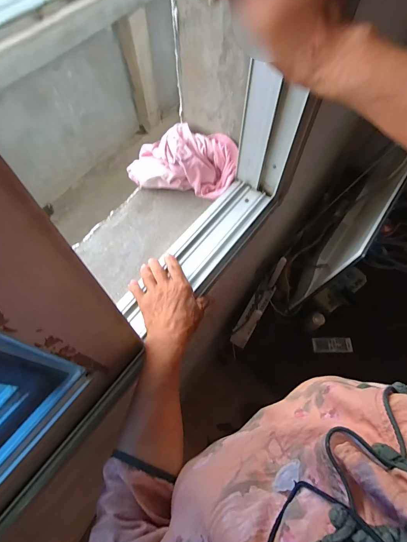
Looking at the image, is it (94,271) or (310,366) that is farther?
(310,366)

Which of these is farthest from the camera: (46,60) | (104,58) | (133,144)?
(133,144)

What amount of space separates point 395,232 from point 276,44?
105.8cm

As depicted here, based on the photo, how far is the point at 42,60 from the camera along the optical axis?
1.429 m

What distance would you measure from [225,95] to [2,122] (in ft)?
4.746

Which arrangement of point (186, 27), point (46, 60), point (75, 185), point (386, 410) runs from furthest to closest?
1. point (75, 185)
2. point (46, 60)
3. point (186, 27)
4. point (386, 410)

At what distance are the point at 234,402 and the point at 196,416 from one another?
5.87 inches

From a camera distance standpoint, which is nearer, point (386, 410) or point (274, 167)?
point (386, 410)

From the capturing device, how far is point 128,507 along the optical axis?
0.302m

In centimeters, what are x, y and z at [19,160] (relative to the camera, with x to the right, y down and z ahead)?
(-101.8, -60.8, 164.7)

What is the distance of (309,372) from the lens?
40.86 inches

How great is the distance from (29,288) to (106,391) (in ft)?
0.880

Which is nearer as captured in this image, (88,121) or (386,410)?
(386,410)

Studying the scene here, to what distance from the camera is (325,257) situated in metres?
0.836

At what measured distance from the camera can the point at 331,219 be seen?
995 millimetres

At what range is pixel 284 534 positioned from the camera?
18.7 cm

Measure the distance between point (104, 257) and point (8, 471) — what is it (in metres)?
0.339

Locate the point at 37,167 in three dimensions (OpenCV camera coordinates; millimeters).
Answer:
(-1003, -626, 1804)

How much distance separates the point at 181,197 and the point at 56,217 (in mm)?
1719

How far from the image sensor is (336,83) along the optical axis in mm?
279

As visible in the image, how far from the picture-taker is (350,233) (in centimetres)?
82.4

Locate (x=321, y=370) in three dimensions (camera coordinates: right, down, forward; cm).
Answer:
(40.9, 34.6, 102.5)

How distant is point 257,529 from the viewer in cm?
19.7
